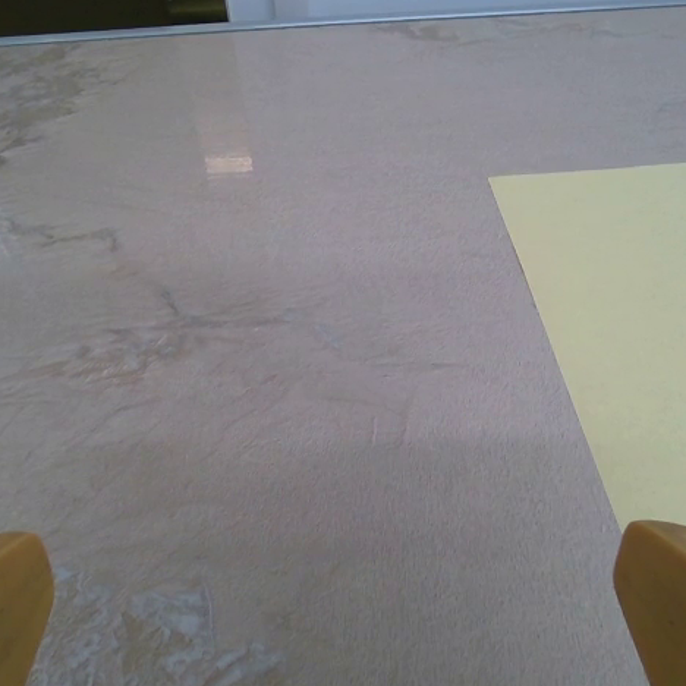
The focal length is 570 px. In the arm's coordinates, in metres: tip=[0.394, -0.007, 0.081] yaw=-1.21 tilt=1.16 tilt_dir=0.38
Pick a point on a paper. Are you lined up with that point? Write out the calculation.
Paper: at (661, 268)
Spot straight below the gripper: (337, 647)
Offset right in the image ≈ 0.127 m
Offset up in the image ≈ 0.130 m
Image right, in the arm's axes = (cos(yaw), sin(yaw)) = (cos(-1.21), sin(-1.21)) = (0.353, -0.936)
Image up, in the arm's axes = (-sin(yaw), cos(yaw)) = (0.936, 0.353)
Move = offset right * image right + offset up * image up = 0.127 * (0.353, -0.936) + 0.130 * (0.936, 0.353) = (0.167, -0.073) m
New position = tip + move = (0.394, -0.007) + (0.167, -0.073) = (0.561, -0.080) m
Length of the move = sqrt(0.167^2 + (-0.073)^2) = 0.182 m
Lined up (within 0.02 m)? 0.182 >= 0.02, so no
